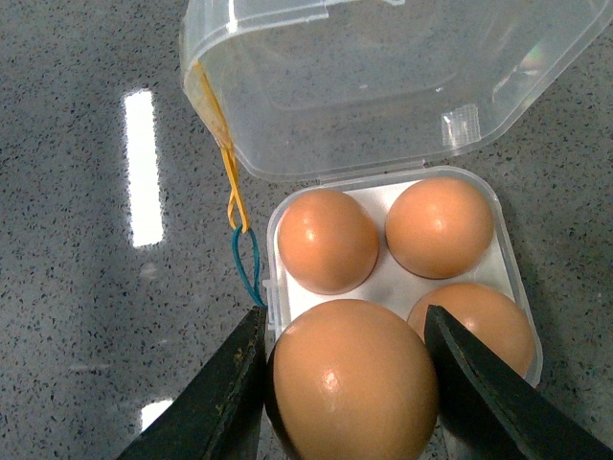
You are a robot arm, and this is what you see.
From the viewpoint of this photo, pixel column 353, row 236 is 5.6 in away.
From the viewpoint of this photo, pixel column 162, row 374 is 7.4 in away.
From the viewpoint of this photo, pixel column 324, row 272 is 5.6 in away.
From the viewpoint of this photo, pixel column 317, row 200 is 5.7 in away.
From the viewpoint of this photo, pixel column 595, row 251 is 7.2 in away.
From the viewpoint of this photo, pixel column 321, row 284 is 5.8 in away.
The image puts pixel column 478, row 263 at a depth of 5.8 in.
